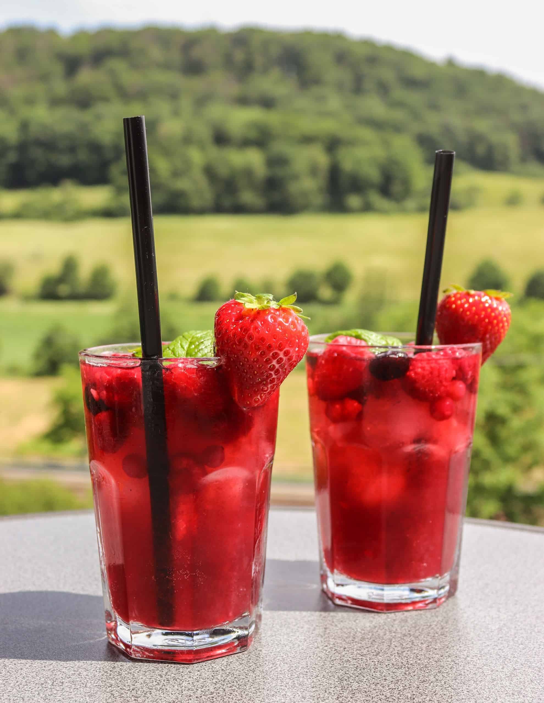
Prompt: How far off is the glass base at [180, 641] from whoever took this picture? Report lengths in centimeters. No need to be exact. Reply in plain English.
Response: Depth: 48 cm.

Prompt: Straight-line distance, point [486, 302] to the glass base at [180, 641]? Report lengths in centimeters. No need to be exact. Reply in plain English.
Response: It comes to 23 cm.

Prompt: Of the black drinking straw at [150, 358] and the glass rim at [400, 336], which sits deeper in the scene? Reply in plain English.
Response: The glass rim.

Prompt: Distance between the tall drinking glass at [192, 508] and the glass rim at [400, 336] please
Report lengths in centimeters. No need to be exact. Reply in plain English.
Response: My estimate is 18 cm.

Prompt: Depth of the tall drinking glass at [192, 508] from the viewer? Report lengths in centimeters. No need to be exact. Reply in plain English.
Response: I'd say 48 cm.

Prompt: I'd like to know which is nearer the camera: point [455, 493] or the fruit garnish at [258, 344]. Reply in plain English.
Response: The fruit garnish at [258, 344] is closest.

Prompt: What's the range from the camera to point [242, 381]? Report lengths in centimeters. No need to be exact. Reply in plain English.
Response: Roughly 47 cm from the viewpoint.

